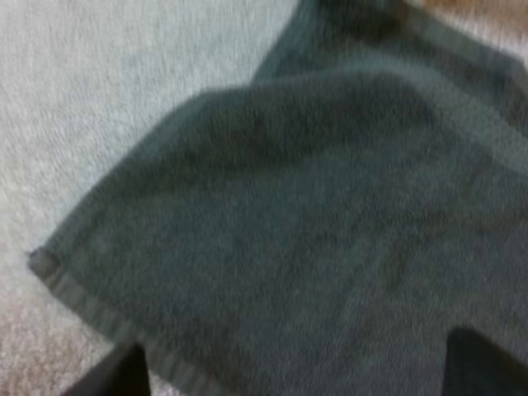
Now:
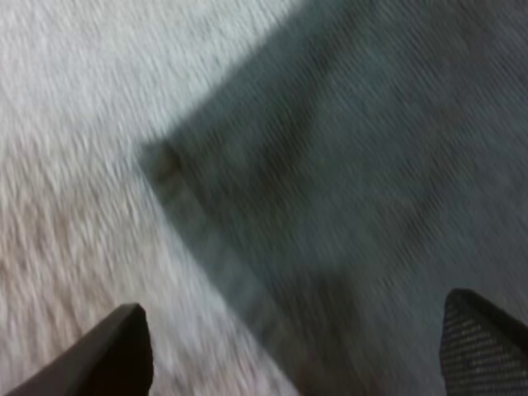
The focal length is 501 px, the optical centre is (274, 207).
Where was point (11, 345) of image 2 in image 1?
out of view
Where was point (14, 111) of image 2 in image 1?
[4, 94]
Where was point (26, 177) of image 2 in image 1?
[8, 133]
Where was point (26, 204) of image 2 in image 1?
[7, 148]
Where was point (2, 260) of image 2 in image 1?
out of view
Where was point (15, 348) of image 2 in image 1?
out of view
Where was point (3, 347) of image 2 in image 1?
out of view
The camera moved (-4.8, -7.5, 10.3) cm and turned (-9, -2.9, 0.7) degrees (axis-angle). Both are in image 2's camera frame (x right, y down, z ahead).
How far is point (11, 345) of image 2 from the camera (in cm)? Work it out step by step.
In image 1: out of view, so can't triangulate
Depth ≈ 17.0 cm
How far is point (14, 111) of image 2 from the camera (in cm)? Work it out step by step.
In image 1: (4, 94)
Lens distortion: small
With the camera's turn undone = (4, 94) rotated by (9, 2.9, -0.7) degrees = (22, 15)
Shift in y = 15 - 111 = -96 px
Pixels from centre = 15 - 207 = -192 px
Depth = (focal length * move down - pixels from centre * move ahead) / shift = (501 * (-7.5) - (-192) * 10.3) / (-96) = (-3757.5 - (-1977.6)) / (-96) = -1779.9 / (-96) = 18.5 cm
